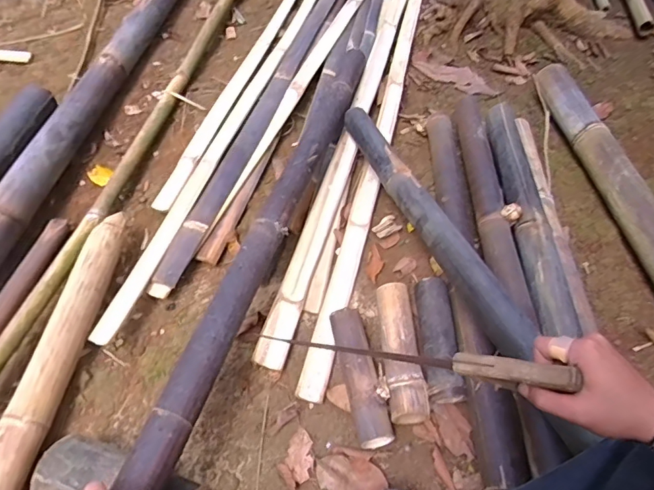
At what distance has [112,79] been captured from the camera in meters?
1.177

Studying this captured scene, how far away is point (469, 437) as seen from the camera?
73.4cm

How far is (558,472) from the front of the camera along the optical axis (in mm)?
533

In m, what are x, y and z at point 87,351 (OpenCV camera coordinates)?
(-0.422, 0.189, 0.825)

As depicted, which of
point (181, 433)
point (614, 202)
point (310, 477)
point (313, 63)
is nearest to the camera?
point (181, 433)

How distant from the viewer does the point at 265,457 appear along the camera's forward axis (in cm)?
72.7

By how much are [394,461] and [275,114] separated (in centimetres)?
84.8

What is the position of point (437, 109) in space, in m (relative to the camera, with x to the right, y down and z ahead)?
(0.325, -0.398, 1.290)

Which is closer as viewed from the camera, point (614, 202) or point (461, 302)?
point (461, 302)

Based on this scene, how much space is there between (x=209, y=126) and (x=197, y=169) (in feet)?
0.514

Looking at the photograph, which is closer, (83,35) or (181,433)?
(181,433)

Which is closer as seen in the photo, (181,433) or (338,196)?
(181,433)

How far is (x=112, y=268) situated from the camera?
2.862 feet

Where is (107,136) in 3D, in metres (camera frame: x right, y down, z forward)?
(-0.534, -0.265, 1.137)

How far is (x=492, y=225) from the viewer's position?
0.860 meters

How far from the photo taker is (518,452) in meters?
0.654

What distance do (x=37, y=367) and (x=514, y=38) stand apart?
157.7cm

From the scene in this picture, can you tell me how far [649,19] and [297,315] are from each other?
1570 millimetres

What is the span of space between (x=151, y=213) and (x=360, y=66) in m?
0.693

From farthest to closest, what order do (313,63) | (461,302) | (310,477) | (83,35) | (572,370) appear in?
(83,35) → (313,63) → (461,302) → (310,477) → (572,370)

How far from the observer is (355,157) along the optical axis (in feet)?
3.700

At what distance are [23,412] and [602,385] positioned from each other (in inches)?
30.71

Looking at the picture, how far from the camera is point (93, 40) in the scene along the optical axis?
137.1 centimetres
